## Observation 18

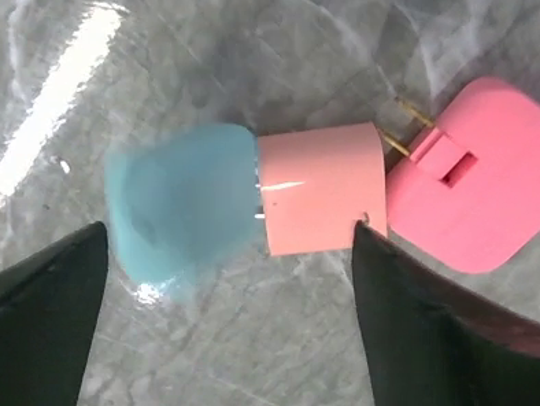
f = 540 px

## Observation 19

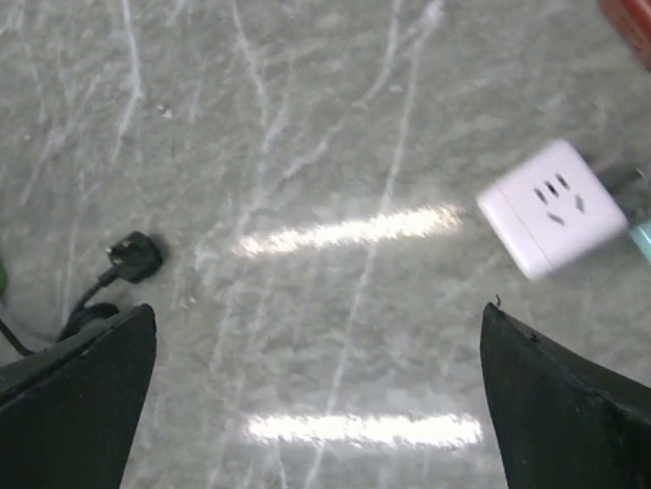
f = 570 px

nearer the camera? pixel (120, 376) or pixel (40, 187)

Pixel (120, 376)

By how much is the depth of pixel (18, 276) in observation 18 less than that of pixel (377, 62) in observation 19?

29.6cm

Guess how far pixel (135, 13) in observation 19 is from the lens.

Roughly 50.2cm

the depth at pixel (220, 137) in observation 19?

Roughly 45.7cm

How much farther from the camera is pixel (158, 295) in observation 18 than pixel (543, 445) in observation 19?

13.8cm

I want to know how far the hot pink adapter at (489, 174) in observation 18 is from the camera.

Roughly 19.1cm

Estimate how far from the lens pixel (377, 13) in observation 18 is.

Roughly 18.0cm

